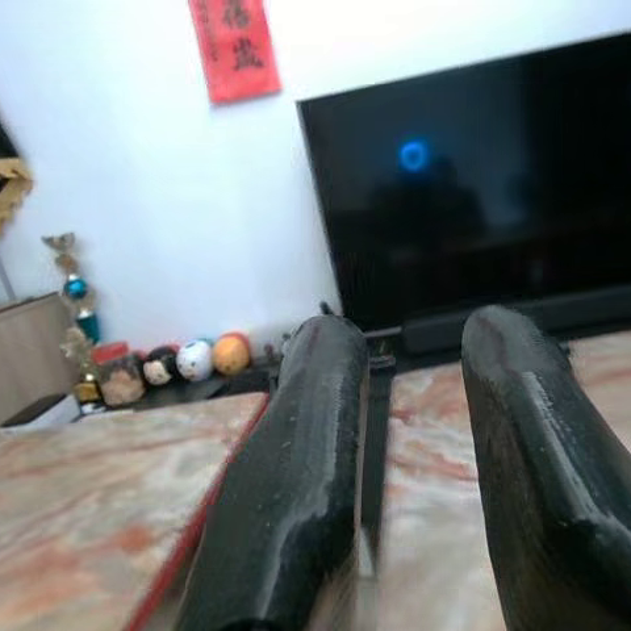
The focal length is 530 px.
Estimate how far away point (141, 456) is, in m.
0.727
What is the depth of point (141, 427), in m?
0.842
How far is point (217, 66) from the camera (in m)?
1.424
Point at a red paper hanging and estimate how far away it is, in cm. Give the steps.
Location: (235, 47)
Edge pixels: (200, 54), (271, 38)
Apparent size = √((271 - 200)² + (54 - 38)²) = 73 px
Physical size ≈ 19.8 cm
Depth = focal length · physical size / apparent size = 530 · 19.8 / 73 = 143.8 cm
